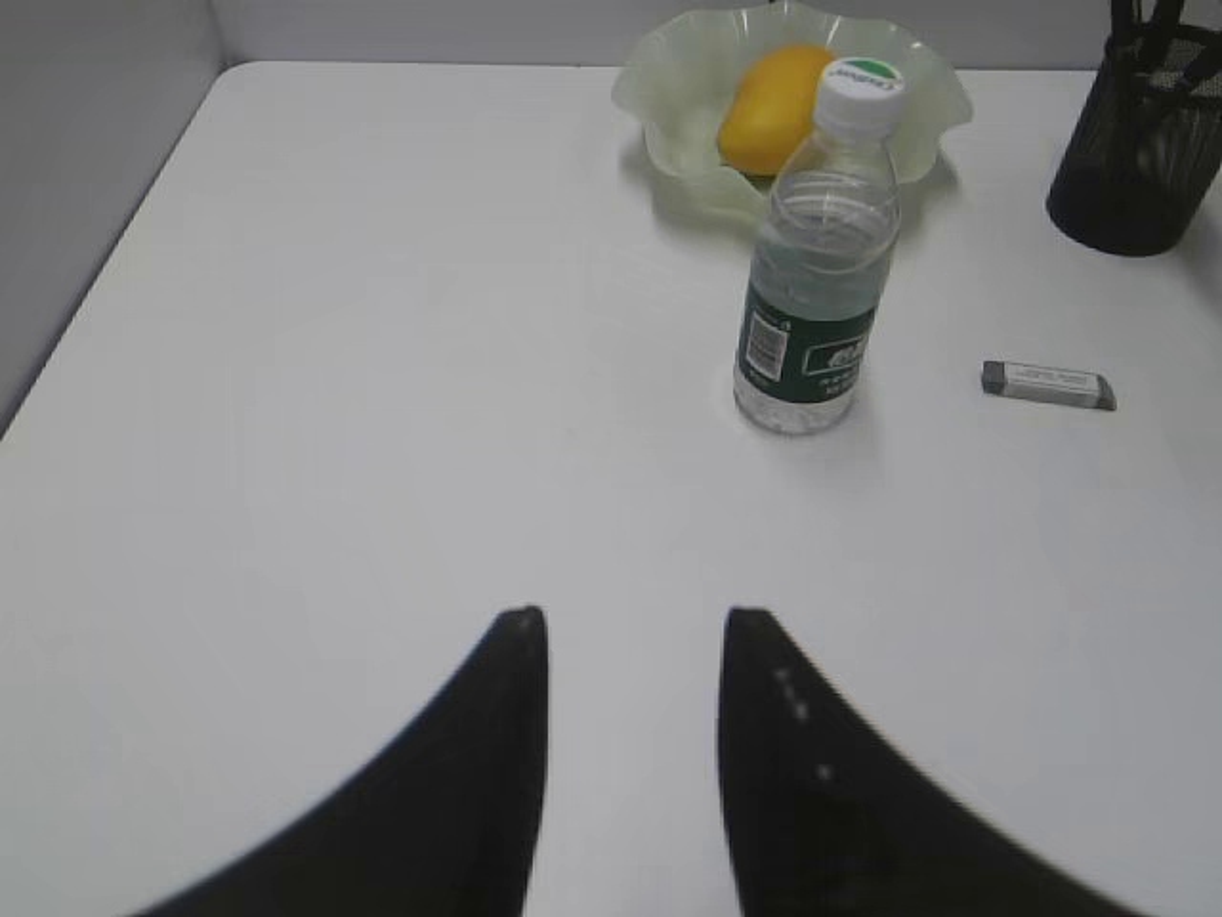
With the bottle as the goal, is the required motion of the eraser to the left or to the right in the image? left
To bring the bottle to the pen holder at (1138, 167), should the robot move it toward the left or the right side of the image? right
With respect to the picture, does the eraser head down or up to reach the bottle? up
Which vertical direction in the frame gets the pen holder at (1138, 167) over to the eraser? down
Based on the photo, is the bottle too wide to grip with fingers that open to 10 centimetres? (yes/no) no
